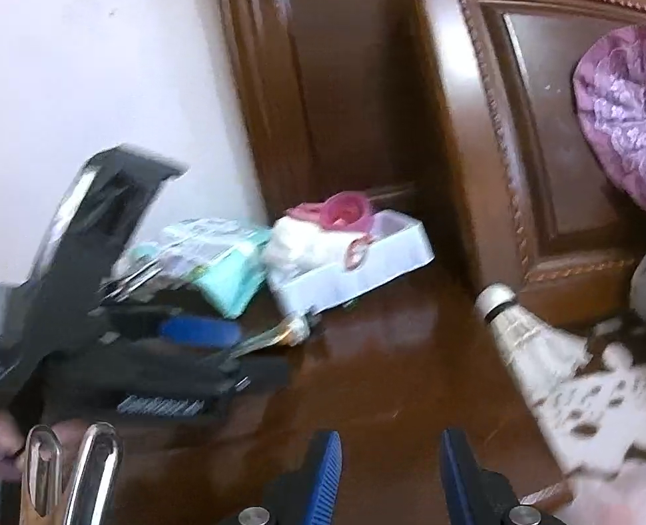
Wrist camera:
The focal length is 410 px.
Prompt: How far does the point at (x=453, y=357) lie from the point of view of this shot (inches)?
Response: 8.8 in

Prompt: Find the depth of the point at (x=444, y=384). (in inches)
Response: 8.2 in

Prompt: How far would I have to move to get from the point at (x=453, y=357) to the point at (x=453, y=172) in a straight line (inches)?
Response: 5.6 in

